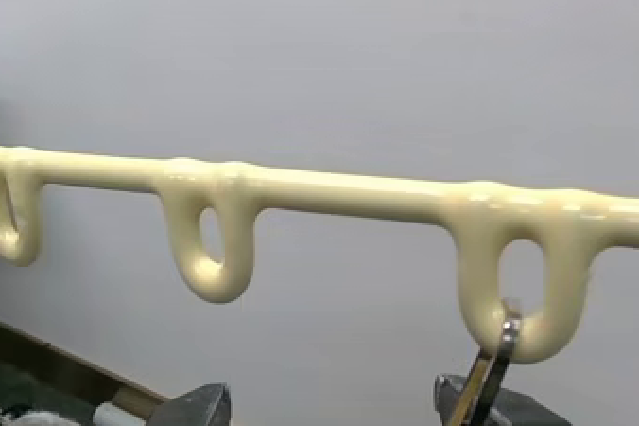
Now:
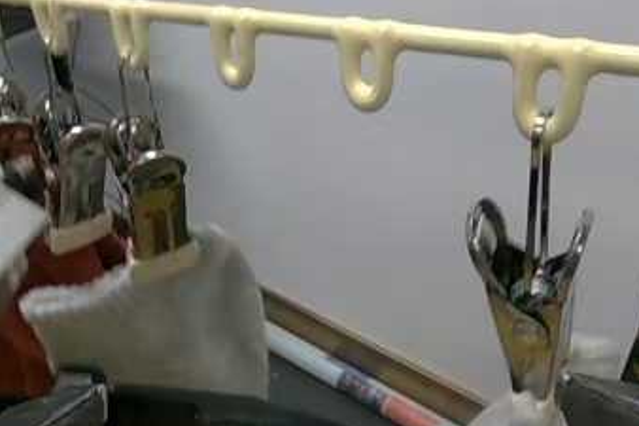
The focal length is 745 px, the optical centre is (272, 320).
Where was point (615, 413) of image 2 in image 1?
on the gripper
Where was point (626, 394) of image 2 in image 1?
on the gripper
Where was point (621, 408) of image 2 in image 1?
on the gripper
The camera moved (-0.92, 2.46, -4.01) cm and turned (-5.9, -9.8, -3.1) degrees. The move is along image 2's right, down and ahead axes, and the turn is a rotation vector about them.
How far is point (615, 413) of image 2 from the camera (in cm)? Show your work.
In image 1: it moves with the camera, so can't triangulate
Estimated depth ≈ 9.0 cm
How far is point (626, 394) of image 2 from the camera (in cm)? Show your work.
In image 1: it moves with the camera, so can't triangulate
Estimated depth ≈ 9.1 cm
